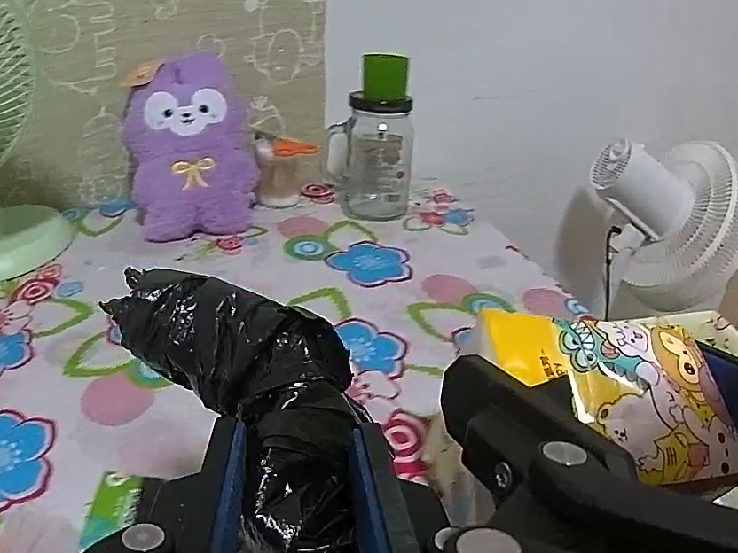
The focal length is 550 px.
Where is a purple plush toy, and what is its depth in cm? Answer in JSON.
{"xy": [190, 154], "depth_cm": 56.1}
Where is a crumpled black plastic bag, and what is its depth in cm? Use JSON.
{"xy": [261, 376], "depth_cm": 12.5}
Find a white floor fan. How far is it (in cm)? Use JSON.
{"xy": [669, 216], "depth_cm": 67.3}
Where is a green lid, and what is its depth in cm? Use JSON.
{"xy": [386, 77], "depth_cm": 55.3}
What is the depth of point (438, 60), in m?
0.689
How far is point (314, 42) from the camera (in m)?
0.647
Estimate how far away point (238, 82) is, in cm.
65.4
